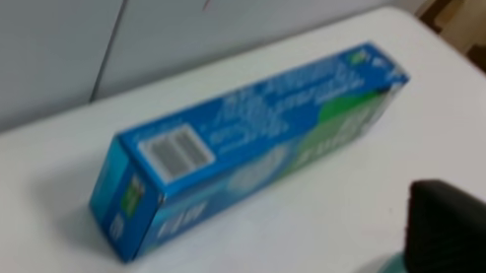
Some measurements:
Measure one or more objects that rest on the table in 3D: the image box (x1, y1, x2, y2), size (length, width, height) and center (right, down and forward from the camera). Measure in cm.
1. blue toothpaste box: [90, 43, 408, 261]; [21.7, 4.4, 5.7]; [1.3, 0.2, 35.5] cm

